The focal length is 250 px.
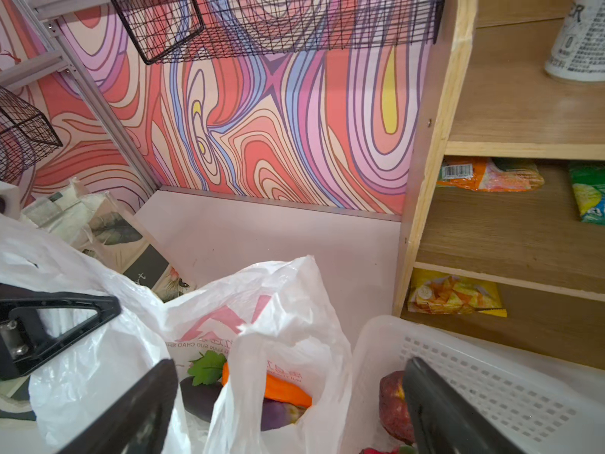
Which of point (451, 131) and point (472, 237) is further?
point (472, 237)

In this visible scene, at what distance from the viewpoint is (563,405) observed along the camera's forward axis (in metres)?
0.270

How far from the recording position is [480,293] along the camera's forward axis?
40.2 cm

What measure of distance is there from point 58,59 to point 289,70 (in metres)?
0.562

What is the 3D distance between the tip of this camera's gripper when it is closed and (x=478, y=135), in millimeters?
207

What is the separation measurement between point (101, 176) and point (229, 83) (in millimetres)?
486

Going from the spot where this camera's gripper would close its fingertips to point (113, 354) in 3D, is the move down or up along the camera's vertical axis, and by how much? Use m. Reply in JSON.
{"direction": "down", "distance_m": 0.051}

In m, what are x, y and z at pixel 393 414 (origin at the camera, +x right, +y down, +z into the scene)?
(0.105, 0.203, 0.300)

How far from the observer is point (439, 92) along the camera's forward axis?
0.612ft

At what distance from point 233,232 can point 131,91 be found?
1.403ft

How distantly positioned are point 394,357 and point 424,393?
30.9 centimetres

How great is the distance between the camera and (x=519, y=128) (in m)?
0.195

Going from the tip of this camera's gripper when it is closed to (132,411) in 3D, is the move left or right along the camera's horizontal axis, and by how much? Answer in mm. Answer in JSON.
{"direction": "left", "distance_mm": 40}

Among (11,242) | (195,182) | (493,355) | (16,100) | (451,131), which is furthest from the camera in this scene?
(195,182)

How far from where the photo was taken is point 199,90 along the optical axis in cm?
56.9

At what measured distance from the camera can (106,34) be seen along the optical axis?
21.17 inches

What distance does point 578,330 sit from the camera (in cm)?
37.7

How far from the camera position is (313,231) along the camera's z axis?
0.598m

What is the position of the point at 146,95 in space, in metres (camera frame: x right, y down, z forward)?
(-0.394, -0.312, 0.619)

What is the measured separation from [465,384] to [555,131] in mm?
283

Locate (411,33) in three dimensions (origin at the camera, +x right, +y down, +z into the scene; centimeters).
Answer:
(16.2, -27.1, 38.6)

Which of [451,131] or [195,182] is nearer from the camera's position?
[451,131]

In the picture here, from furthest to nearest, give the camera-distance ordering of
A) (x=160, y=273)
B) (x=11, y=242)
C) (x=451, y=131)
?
(x=160, y=273)
(x=451, y=131)
(x=11, y=242)

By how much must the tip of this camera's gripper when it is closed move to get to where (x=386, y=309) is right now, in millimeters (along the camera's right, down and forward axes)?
(151, 86, 360)

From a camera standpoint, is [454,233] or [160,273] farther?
[160,273]

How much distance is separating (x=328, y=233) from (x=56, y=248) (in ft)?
1.575

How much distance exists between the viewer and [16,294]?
0.567 ft
